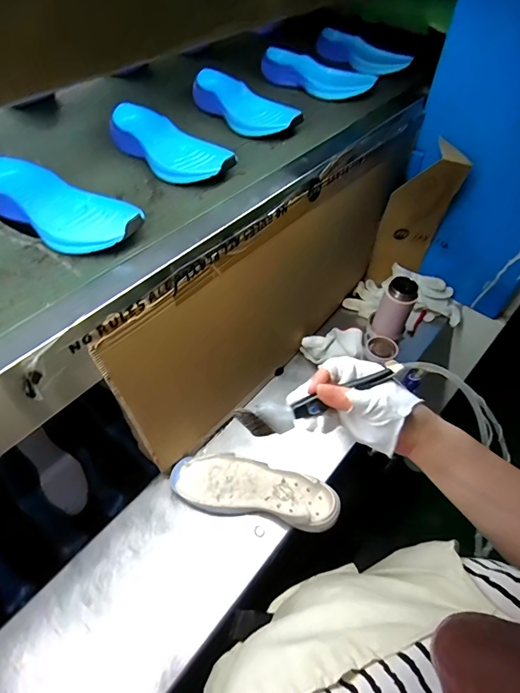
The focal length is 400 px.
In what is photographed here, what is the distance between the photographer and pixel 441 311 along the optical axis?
3.339ft

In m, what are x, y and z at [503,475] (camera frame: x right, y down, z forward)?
(0.222, 0.117, 0.365)

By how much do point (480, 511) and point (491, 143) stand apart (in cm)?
60.0

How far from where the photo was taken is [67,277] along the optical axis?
0.435 meters

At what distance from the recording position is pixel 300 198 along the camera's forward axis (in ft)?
1.919

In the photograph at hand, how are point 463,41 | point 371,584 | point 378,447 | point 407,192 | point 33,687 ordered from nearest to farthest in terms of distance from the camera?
point 371,584, point 378,447, point 33,687, point 463,41, point 407,192

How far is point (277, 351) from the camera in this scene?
903 millimetres

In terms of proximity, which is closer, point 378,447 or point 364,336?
point 378,447

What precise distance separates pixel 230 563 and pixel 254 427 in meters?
0.399

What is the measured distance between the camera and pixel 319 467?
685 mm

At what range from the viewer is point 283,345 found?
916 millimetres

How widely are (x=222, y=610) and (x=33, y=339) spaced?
50.0cm

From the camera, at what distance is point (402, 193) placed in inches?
32.49

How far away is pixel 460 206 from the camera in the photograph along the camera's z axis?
855 mm

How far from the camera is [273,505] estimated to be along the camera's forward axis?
2.230ft

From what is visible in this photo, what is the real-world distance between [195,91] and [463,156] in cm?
48.9

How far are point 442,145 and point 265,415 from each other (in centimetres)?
64.9

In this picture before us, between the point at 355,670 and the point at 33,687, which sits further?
the point at 33,687

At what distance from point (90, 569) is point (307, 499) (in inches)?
14.43

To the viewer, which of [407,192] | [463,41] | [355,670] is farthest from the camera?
[407,192]

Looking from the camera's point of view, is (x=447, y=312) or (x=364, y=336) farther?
(x=447, y=312)

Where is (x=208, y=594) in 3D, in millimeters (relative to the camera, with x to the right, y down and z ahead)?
(-82, 389, 631)

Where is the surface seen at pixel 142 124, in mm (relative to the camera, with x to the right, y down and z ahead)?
(-174, -330, 597)
